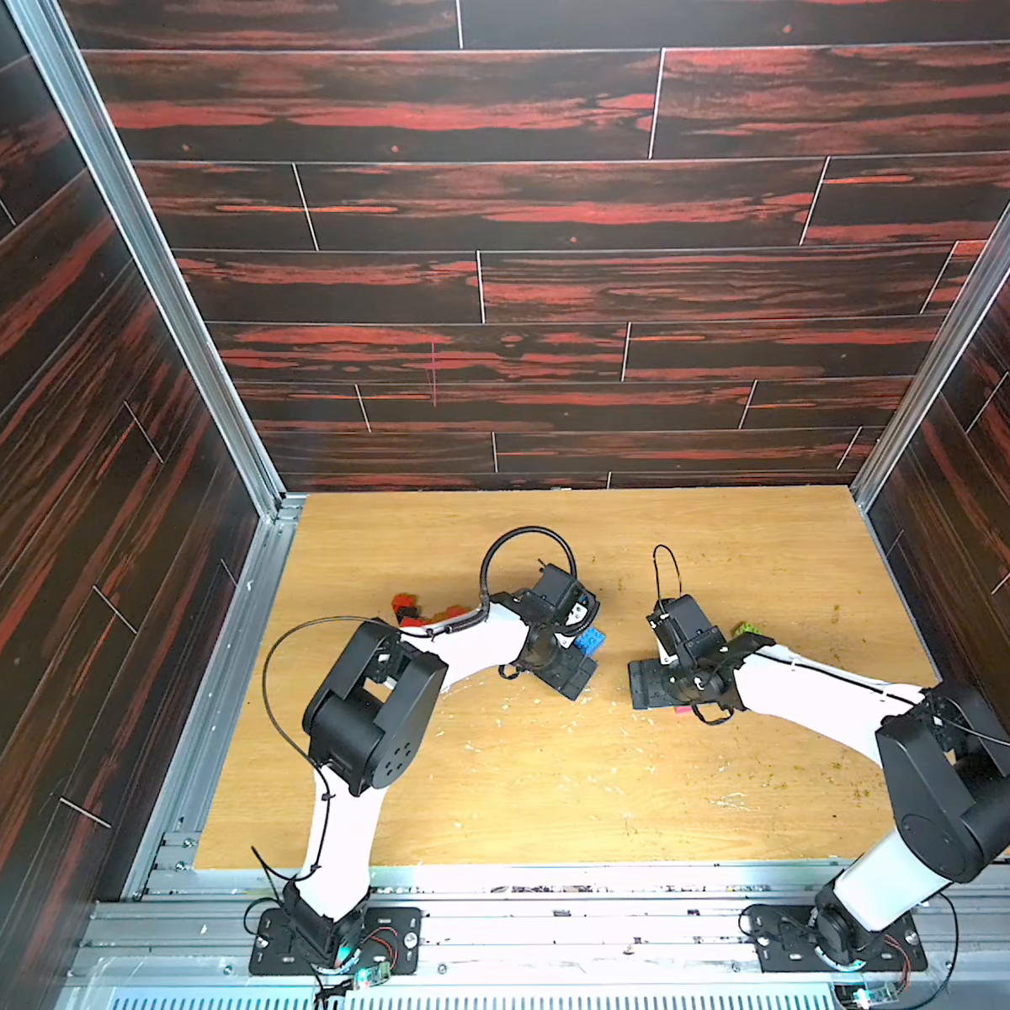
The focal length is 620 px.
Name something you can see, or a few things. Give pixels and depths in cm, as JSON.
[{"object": "aluminium front rail", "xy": [496, 937], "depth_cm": 76.4}]
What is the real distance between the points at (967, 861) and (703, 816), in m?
0.436
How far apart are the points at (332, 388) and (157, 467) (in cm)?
29.8
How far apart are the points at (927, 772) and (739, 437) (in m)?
0.790
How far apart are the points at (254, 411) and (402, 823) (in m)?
0.737
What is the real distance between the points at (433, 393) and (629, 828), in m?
0.749
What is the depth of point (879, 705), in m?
0.510
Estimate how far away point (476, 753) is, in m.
0.908
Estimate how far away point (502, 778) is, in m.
0.886
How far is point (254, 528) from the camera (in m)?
1.238
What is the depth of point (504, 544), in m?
0.895
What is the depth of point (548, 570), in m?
0.817
